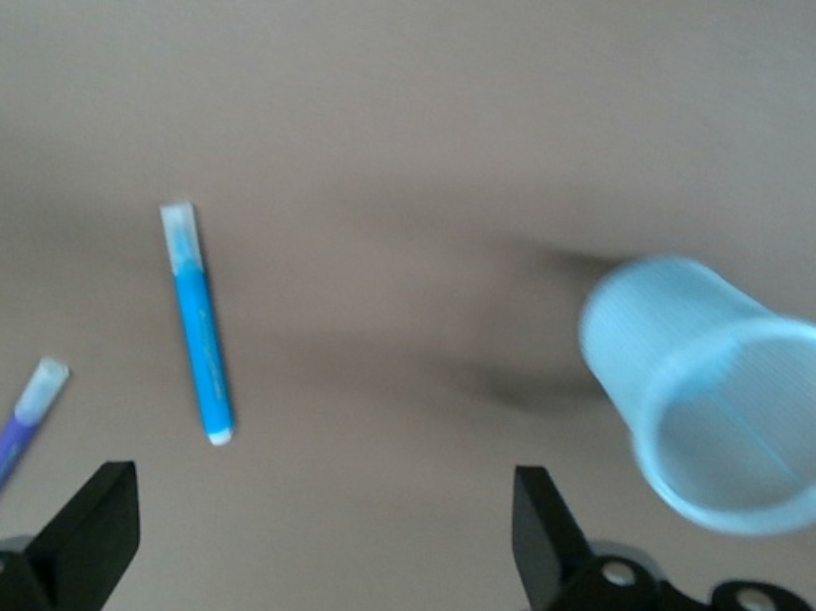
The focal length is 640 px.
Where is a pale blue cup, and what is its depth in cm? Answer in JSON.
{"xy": [754, 412], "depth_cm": 30.0}
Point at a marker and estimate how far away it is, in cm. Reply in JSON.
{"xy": [50, 374], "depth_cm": 34.7}
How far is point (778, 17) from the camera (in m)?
0.290
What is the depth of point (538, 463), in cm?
35.5
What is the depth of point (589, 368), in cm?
33.8
